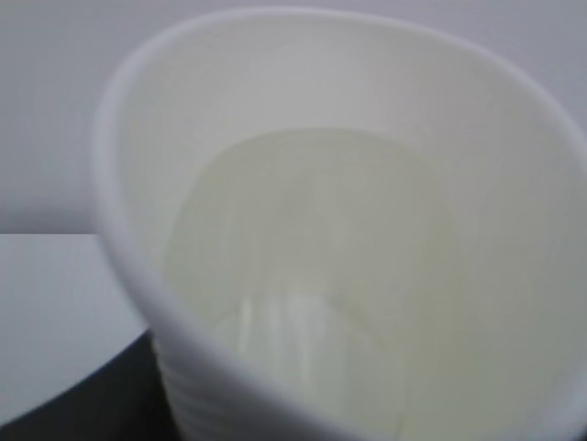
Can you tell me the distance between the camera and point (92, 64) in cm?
23.7

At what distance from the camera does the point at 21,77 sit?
0.24m

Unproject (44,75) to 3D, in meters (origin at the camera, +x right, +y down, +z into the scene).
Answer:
(-0.131, -0.068, 0.239)

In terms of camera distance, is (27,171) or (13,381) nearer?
(13,381)

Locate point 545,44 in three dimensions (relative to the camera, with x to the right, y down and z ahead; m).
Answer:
(0.141, -0.090, 0.255)

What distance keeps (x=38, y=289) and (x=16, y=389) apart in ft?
0.20

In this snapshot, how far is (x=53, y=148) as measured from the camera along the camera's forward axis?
26.4 centimetres

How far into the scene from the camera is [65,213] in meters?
0.29

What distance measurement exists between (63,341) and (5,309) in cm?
4.1

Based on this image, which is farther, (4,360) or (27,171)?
(27,171)

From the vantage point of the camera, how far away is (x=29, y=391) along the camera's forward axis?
0.19m

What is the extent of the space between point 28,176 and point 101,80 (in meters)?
0.08

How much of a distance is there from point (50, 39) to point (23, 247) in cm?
12.0

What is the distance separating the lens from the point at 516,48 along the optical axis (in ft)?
0.83

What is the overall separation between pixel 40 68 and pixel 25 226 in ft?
0.37

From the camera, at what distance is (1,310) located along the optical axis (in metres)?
0.23

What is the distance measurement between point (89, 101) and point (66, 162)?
1.74 inches

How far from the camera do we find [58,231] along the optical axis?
30.1 cm

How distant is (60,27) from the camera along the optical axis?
0.23 m

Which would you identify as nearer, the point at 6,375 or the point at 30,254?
the point at 6,375

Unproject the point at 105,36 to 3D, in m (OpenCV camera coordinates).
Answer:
(-0.094, -0.085, 0.229)
